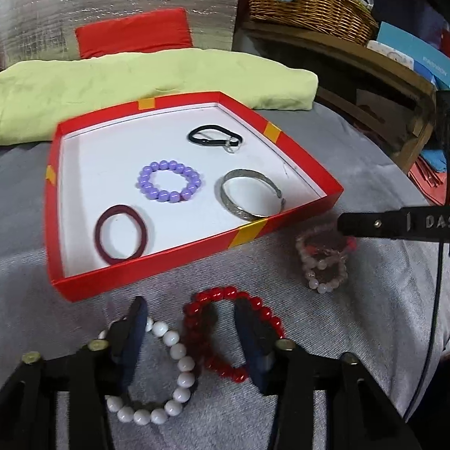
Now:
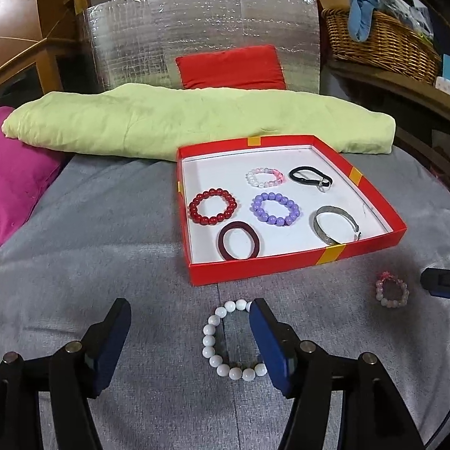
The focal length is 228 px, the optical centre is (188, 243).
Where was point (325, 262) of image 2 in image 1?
[240, 244]
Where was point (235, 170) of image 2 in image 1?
[122, 139]
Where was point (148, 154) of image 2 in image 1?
[26, 138]
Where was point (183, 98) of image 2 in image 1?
[69, 67]
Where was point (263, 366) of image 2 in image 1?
[175, 402]
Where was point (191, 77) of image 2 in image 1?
[89, 47]
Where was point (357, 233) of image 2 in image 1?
[280, 200]
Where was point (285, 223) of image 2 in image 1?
[181, 198]
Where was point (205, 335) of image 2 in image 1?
hidden
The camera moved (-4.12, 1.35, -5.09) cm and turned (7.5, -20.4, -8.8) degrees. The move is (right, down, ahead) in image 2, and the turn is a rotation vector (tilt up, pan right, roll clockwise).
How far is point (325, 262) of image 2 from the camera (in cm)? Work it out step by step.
Match in image 1: (240, 244)
Lens distortion: too large to triangulate
Estimated depth: about 19.9 cm
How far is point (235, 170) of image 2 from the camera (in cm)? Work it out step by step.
Match in image 1: (122, 139)
Lens distortion: too large to triangulate
Estimated depth: about 33.7 cm
